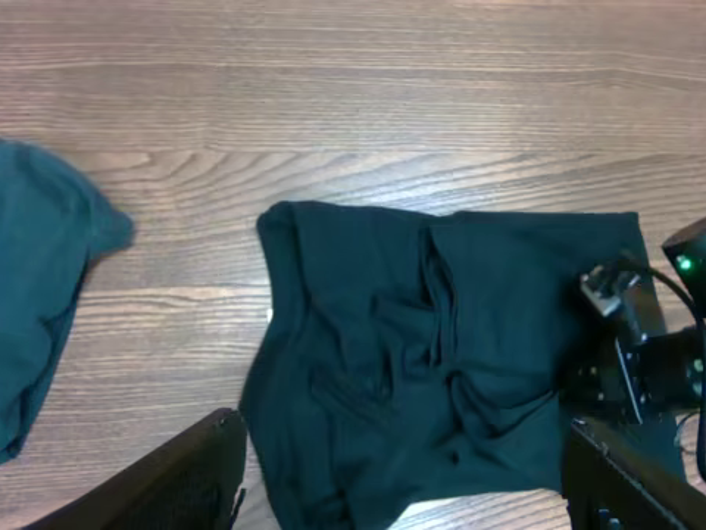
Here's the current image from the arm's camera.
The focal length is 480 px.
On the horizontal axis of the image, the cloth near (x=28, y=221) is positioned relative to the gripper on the left.
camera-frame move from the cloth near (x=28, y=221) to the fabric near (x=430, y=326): 12.2 inches to the right, 3.5 inches down and 2.7 inches forward
